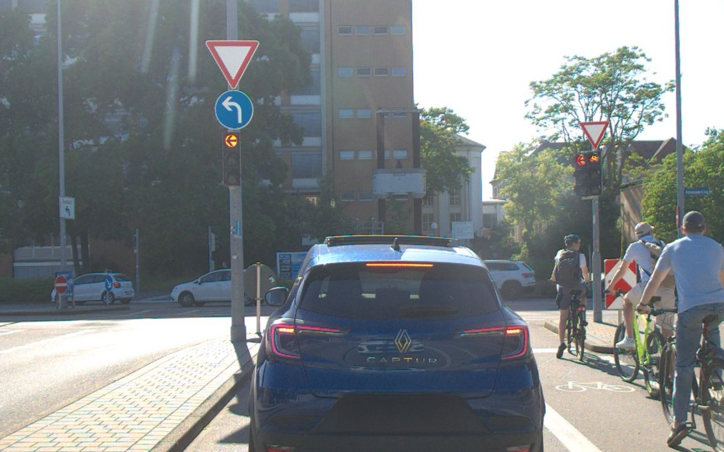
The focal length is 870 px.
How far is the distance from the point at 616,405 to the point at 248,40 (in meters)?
8.29

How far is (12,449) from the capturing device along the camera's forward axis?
20.6ft

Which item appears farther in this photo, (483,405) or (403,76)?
(403,76)

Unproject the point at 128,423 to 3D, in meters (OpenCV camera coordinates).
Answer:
(-1.90, 1.53, 7.13)

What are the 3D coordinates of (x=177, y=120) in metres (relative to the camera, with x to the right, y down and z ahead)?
(-10.52, -5.74, 50.40)

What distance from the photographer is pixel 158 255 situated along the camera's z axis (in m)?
51.9

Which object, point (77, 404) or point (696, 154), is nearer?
point (77, 404)

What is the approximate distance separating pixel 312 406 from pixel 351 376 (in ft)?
0.87

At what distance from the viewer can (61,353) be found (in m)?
14.0

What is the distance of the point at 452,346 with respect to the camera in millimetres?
4859

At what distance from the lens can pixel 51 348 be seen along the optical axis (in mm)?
15245

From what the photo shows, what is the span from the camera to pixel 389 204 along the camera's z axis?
2651 inches

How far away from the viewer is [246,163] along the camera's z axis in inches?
2124

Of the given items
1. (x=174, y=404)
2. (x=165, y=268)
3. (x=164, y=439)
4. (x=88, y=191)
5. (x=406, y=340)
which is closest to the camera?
(x=406, y=340)

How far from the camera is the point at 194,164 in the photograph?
5193 cm

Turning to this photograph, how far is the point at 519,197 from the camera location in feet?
253

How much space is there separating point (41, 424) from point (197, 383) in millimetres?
2325

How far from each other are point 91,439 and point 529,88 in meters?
64.3

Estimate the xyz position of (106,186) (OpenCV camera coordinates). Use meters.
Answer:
(-14.22, -2.10, 49.22)

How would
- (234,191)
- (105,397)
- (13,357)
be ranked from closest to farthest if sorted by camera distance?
(105,397) < (13,357) < (234,191)

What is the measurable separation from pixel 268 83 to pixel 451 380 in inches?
2004

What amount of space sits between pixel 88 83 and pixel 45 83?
237 cm

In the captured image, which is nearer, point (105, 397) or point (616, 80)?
point (105, 397)
